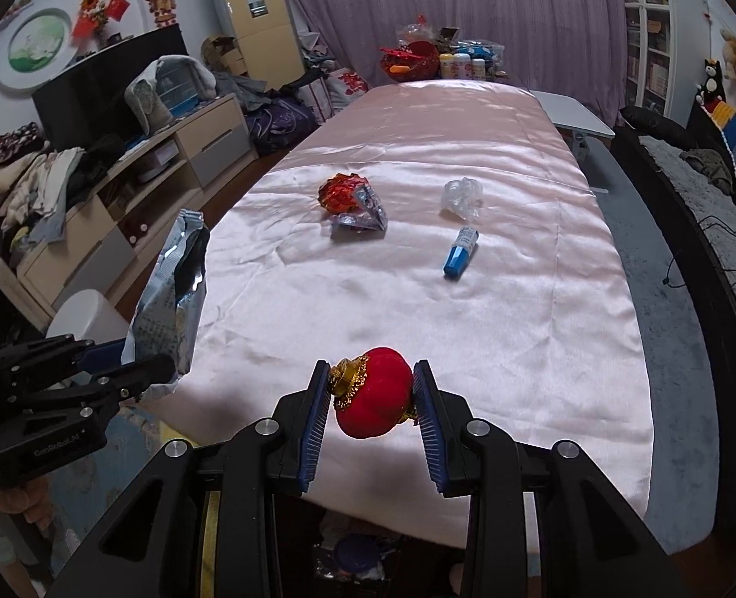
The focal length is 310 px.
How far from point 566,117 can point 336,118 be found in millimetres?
908

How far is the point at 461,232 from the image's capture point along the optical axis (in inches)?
11.16

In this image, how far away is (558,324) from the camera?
21.6 centimetres

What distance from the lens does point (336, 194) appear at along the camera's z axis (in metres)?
0.34

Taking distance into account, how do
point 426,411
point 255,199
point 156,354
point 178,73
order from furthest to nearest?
1. point 178,73
2. point 255,199
3. point 156,354
4. point 426,411

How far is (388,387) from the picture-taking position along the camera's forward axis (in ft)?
0.34

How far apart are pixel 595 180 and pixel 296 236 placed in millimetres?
1319

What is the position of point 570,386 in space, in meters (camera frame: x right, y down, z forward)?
(0.147, 0.064, 0.181)

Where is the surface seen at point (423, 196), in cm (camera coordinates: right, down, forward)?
(6.9, -12.7, 36.2)

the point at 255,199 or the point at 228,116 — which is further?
the point at 228,116

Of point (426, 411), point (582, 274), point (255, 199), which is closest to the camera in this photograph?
point (426, 411)

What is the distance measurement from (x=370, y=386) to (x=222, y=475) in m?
0.06

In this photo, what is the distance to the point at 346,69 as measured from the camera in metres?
1.94

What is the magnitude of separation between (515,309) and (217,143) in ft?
5.69

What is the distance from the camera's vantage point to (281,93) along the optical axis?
1.70 metres

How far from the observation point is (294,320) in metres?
0.27

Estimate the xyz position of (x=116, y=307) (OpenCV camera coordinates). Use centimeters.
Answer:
(-112.0, 4.0, 103.1)

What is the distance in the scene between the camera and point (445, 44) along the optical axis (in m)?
0.84

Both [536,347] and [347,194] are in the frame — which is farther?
[347,194]

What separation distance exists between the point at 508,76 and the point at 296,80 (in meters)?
1.54

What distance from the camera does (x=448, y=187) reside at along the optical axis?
0.32m

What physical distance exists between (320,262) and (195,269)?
0.17 m

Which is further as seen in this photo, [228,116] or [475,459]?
[228,116]
